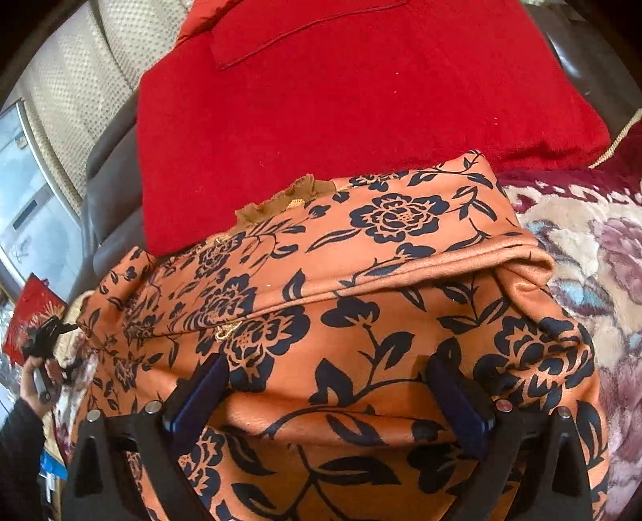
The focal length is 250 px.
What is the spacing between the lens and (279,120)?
296mm

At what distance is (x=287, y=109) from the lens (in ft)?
0.942

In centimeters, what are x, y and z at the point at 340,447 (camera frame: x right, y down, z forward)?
(0.7, 7.2, 8.7)

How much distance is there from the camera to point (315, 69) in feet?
0.834

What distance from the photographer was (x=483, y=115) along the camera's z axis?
0.209 meters

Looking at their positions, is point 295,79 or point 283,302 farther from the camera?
point 295,79

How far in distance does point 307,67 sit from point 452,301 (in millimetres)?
353

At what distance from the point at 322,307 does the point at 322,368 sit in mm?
37

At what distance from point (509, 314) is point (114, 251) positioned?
0.833 m

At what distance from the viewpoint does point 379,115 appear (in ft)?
0.843

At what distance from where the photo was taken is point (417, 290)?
0.131 m

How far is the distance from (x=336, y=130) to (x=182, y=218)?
0.992ft

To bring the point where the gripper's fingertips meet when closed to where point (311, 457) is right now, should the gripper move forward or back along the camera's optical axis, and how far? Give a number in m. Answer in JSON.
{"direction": "back", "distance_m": 0.040}

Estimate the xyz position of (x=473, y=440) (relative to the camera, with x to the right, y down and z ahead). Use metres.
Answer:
(0.050, 0.054, 0.057)

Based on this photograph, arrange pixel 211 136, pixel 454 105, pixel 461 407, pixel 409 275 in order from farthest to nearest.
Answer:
pixel 211 136 > pixel 454 105 > pixel 409 275 > pixel 461 407

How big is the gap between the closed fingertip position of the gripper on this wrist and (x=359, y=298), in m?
0.032

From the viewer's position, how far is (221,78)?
0.293 meters

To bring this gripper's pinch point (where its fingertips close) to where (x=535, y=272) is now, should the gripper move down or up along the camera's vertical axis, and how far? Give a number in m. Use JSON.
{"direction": "up", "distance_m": 0.040}

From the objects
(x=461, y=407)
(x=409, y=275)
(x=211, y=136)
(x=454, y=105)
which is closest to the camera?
(x=461, y=407)

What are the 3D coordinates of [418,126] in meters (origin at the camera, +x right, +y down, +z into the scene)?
(0.117, -0.188, 0.247)

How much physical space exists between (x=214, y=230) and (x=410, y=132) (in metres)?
0.331

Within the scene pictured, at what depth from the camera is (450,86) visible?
0.209m

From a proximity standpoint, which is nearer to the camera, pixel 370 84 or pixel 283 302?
pixel 283 302

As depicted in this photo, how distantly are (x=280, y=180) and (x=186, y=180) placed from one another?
0.609ft

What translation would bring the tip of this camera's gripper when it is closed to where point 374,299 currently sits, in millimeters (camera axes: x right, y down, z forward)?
(27, -25, 5)

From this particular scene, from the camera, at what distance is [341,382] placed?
109mm
